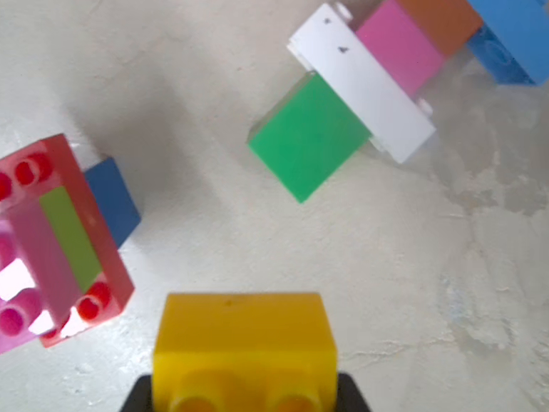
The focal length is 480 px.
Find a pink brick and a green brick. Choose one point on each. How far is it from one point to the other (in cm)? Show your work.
Pink brick: at (391, 37), depth ≈ 18.5 cm
Green brick: at (306, 141), depth ≈ 18.9 cm
Difference in the image plane ≈ 4.9 cm
Depth difference = 18.9 − 18.5 = 0.4 cm
Total distance = √(difference in the image plane² + depth difference²) = √(4.9² + 0.4²) = 4.9 cm
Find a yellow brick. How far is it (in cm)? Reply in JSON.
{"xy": [244, 364], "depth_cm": 8.0}
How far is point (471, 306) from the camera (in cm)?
23.1
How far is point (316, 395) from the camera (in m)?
0.080
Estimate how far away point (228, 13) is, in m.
0.216
